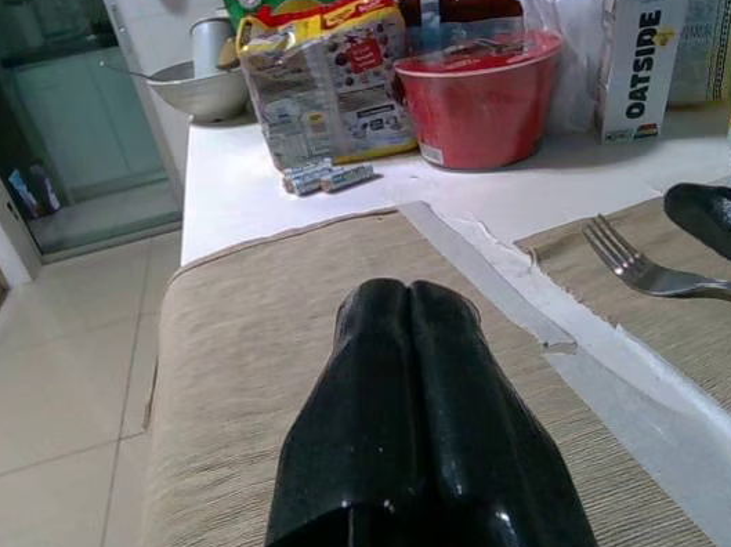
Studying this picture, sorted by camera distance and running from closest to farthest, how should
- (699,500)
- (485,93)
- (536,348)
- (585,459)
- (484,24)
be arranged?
(699,500), (585,459), (536,348), (485,93), (484,24)

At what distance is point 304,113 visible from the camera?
0.501 metres

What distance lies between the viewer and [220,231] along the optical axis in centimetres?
43.7

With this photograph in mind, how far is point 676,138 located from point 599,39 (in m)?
0.108

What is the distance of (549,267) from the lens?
0.328 meters

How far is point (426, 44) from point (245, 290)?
32.1 cm

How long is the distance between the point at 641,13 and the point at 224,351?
375 mm

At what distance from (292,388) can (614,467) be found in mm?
142

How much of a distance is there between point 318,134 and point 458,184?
0.473 feet

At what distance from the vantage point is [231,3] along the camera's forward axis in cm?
55.2

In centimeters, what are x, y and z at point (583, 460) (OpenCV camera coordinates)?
(8.3, 7.2, 21.4)

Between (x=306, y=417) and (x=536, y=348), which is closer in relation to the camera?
(x=306, y=417)

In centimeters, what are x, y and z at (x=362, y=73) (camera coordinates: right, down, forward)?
(-0.3, -17.5, 48.4)

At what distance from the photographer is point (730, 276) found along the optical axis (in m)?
0.294

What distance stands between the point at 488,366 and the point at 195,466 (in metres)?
0.197

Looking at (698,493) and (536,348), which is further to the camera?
(536,348)

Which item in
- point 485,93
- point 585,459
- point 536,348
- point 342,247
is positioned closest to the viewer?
point 585,459

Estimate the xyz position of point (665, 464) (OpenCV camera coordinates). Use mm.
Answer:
(111, 71, 208)

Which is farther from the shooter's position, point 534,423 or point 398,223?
point 398,223

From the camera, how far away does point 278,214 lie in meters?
0.451

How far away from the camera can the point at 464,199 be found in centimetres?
42.7

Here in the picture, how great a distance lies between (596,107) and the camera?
458 millimetres

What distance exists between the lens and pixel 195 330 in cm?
32.1
